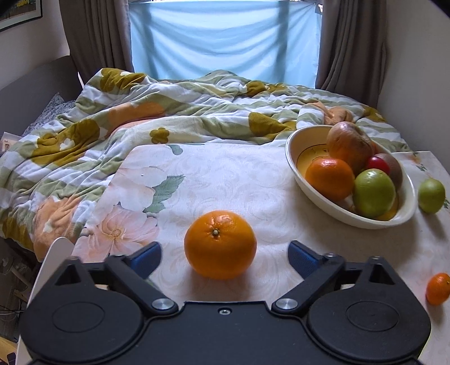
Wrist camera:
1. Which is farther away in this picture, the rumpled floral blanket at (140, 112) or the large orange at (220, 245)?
The rumpled floral blanket
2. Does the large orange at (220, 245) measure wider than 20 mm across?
Yep
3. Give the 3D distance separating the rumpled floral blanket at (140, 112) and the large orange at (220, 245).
Approximately 73.4 cm
